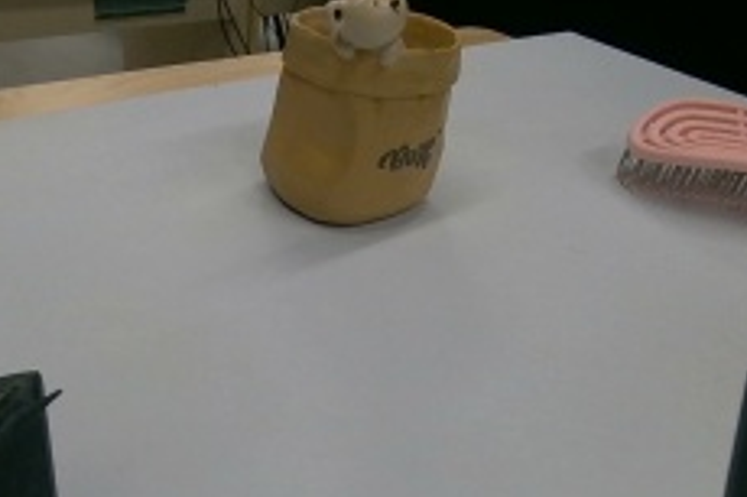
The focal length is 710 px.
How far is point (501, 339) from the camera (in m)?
0.271
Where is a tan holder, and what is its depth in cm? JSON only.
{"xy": [358, 112], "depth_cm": 28.9}
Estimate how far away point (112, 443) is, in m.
0.208
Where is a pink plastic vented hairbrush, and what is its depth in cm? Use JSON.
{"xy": [719, 151], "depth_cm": 37.8}
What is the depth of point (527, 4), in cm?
138.9
